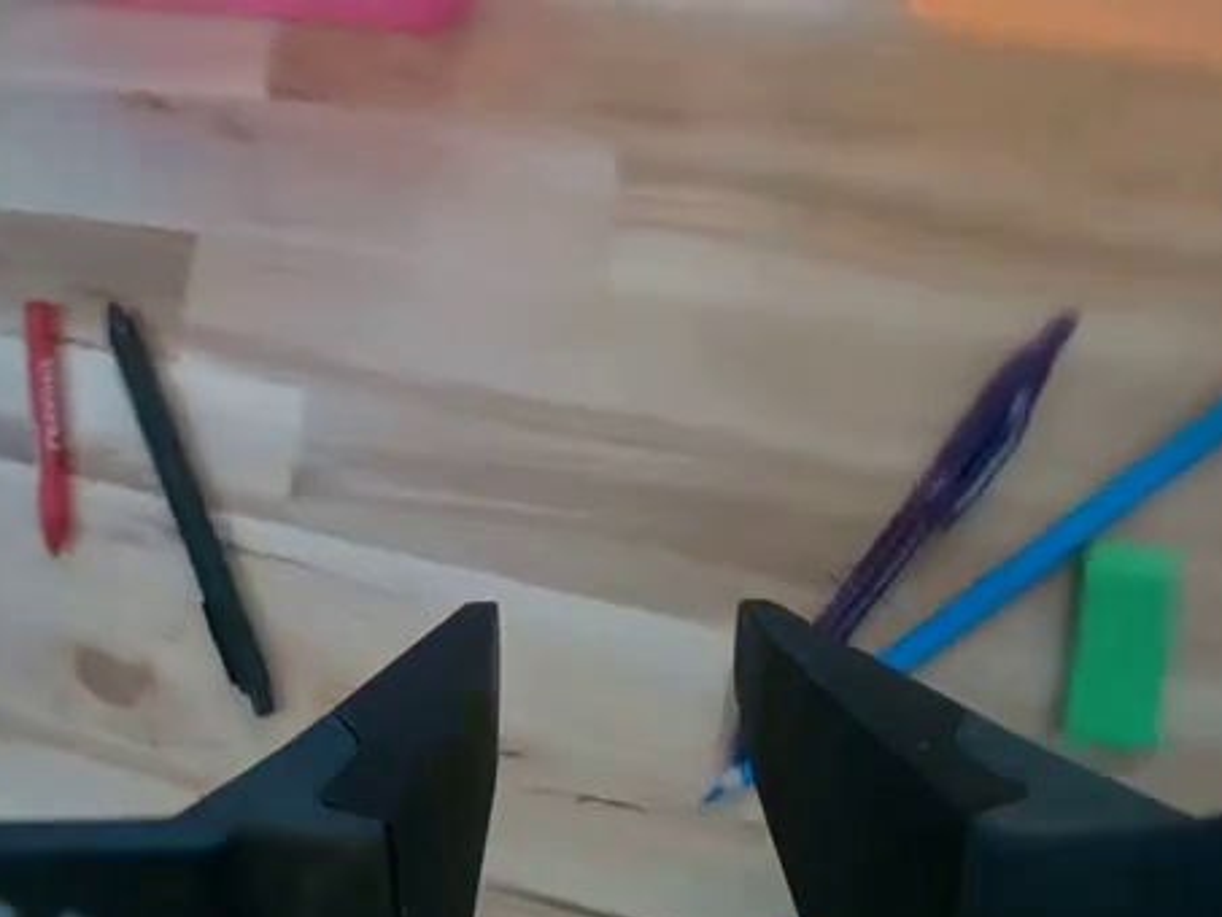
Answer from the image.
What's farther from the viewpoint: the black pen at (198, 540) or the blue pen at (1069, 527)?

The black pen.

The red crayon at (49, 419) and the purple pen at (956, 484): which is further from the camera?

The red crayon.

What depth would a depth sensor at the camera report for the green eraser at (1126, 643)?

211 millimetres.

